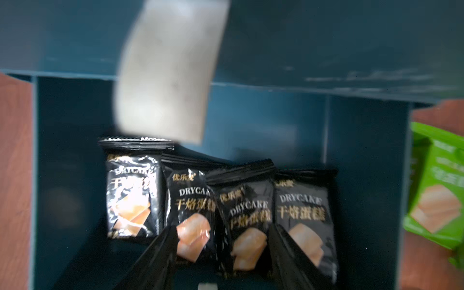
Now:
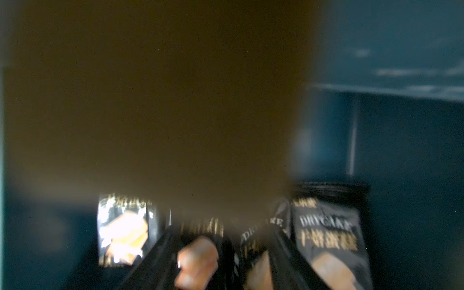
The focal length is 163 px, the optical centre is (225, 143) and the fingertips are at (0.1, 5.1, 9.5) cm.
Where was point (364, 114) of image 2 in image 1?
[333, 110]
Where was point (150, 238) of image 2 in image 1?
[152, 213]
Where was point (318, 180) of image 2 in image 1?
[296, 168]
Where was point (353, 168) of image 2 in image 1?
[326, 155]
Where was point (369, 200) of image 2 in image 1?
[337, 179]
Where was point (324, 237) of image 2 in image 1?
[299, 210]
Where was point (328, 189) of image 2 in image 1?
[304, 173]
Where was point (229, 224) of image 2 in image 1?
[219, 202]
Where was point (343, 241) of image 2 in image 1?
[314, 213]
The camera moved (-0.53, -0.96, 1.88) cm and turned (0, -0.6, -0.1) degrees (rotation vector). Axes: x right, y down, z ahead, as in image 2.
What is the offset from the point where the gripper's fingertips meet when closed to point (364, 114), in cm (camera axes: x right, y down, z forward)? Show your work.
In image 1: (333, 110)
Lens distortion: small
Corrected for the turn = (333, 110) rotated by (0, 0.6, 0.1) degrees = (336, 110)
Disparity in x = 336 - 364 = -28 px
Pixels from centre = 336 - 225 = 111 px
Depth = (focal length * move right - pixels from centre * move ahead) / disparity = (163 * (-0.53) - 111 * 1.88) / (-28) = (-86.39 - 208.68) / (-28) = -295.07 / (-28) = 10.5 cm
Right of the camera: about 9.0 cm
Down from the camera: about -1.7 cm
Offset = (right, down, depth) - fingertips = (9.0, -1.7, 10.5) - (0.1, 5.1, 9.5) = (8.9, -6.8, 1.0) cm
If I closed now, would that point be between the fingertips? no
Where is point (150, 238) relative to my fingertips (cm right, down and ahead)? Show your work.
In image 1: (152, 213)
Lens distortion: small
Corrected for the turn = (152, 213) rotated by (0, 0.6, 0.1) degrees = (154, 213)
Disparity in y = 213 - 238 = -25 px
Pixels from centre = 213 - 143 = 70 px
Depth = (focal length * move down - pixels from centre * move ahead) / disparity = (163 * (-0.96) - 70 * 1.88) / (-25) = (-156.48 - 131.6) / (-25) = -288.08 / (-25) = 11.5 cm
Right of the camera: about -5.3 cm
Down from the camera: about 6.3 cm
Offset = (right, down, depth) - fingertips = (-5.3, 6.3, 11.5) - (0.1, 5.1, 9.5) = (-5.4, 1.2, 2.0) cm
If I closed now, would that point be between the fingertips? no
